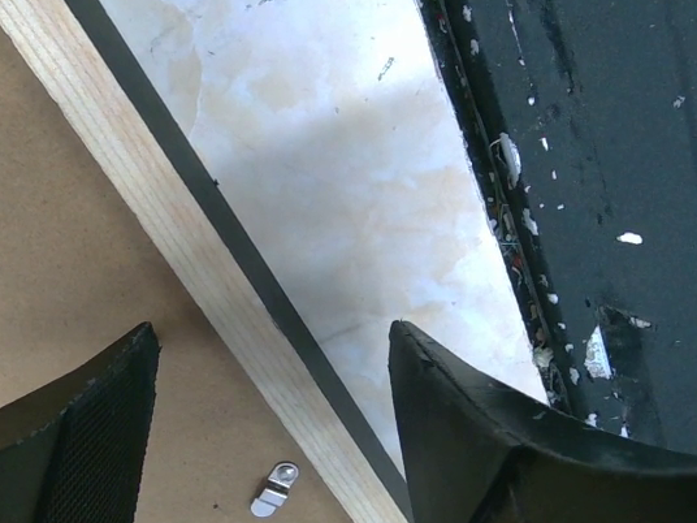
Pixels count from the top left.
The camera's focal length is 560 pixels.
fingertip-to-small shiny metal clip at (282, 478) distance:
6.2 cm
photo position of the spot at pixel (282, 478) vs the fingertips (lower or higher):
lower
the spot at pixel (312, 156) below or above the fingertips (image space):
above
